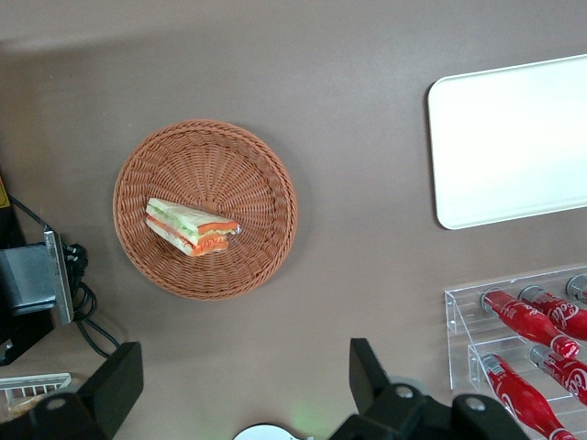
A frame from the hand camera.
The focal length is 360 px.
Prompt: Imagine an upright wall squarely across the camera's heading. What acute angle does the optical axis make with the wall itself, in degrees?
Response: 11

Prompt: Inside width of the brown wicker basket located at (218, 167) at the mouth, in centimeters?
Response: 28

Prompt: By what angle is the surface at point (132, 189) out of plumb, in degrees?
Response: 36

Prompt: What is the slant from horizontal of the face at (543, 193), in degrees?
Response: 0

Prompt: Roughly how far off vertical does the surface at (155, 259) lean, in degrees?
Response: 40

